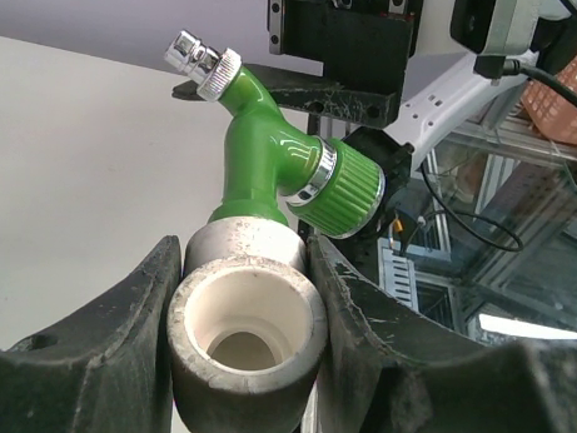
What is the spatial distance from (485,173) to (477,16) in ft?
1.983

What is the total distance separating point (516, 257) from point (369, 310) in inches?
26.23

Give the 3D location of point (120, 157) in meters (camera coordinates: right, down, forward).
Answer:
(-0.226, -0.080, 0.638)

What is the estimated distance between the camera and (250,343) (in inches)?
4.57

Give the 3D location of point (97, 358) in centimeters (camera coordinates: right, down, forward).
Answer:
(-2.5, 1.8, 6.2)

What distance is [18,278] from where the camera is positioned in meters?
0.499

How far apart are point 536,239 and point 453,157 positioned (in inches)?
6.96

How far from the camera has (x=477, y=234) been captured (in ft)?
2.247

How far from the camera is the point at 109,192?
23.50 inches

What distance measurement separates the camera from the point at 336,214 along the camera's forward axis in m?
0.200

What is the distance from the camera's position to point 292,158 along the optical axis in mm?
184

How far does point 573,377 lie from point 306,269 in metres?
0.098

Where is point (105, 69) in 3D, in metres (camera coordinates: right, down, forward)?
(-0.295, -0.237, 0.754)

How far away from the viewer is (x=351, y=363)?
0.251ft

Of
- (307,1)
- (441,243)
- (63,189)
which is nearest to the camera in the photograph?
(307,1)

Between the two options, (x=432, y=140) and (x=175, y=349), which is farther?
(x=432, y=140)

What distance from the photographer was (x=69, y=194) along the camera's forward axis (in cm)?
58.2

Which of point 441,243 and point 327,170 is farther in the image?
point 441,243

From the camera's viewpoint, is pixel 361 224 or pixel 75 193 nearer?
pixel 361 224

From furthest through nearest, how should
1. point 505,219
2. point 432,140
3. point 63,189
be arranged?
point 505,219 → point 63,189 → point 432,140

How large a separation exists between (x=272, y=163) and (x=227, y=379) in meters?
0.096

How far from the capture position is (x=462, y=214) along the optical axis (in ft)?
2.346

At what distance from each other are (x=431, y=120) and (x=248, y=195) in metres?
0.424
